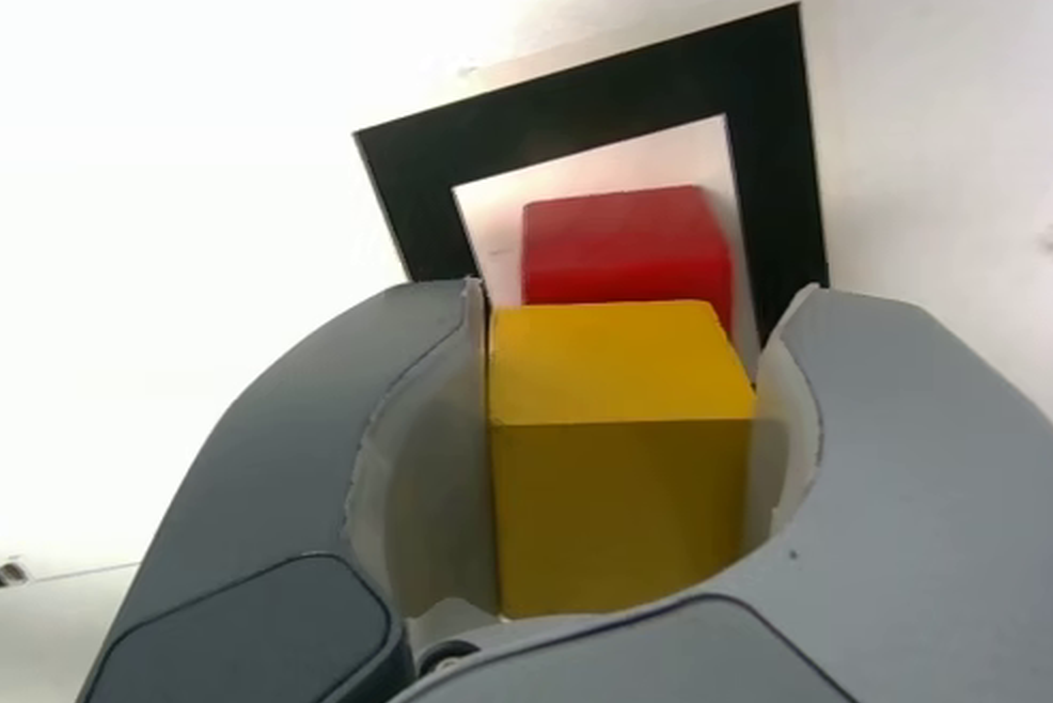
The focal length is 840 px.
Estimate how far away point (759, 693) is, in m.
0.056
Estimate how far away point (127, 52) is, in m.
0.182
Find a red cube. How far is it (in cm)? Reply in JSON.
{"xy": [626, 246], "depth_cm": 16.3}
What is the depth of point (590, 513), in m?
0.119
